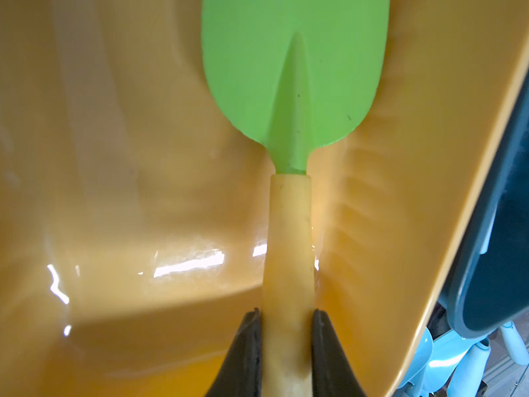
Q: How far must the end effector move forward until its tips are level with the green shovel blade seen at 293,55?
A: About 32 mm, forward only.
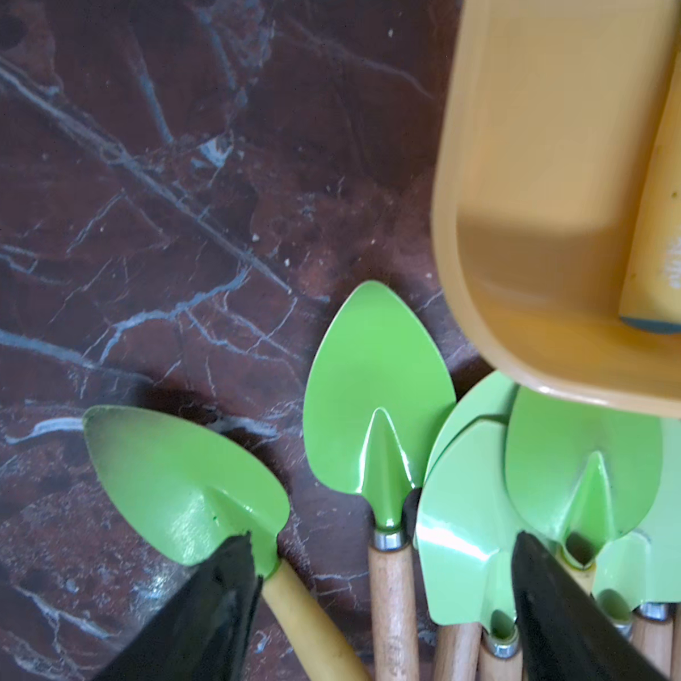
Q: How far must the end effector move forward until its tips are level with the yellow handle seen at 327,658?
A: About 42 mm, forward only.
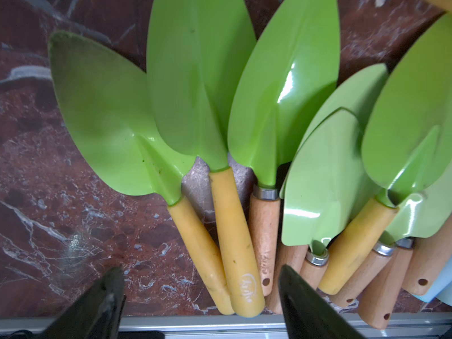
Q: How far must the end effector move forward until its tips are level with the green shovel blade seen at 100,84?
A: About 56 mm, forward only.
